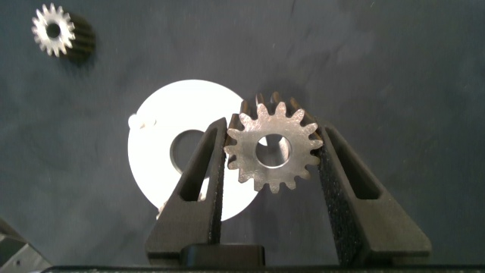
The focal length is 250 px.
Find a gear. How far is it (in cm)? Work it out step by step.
Position in the image: (297, 139)
Endpoints: (231, 121), (310, 164)
Size in the image = √((310 − 231)² + (164 − 121)²) = 90 px
Real size ≈ 3.9 cm
Depth = focal length × real size / size in the image = 250 × 3.9 / 90 = 10.8 cm
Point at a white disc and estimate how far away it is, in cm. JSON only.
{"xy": [191, 102], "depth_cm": 22.9}
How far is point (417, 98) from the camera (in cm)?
20.6
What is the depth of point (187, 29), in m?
0.226
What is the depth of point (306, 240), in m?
0.239
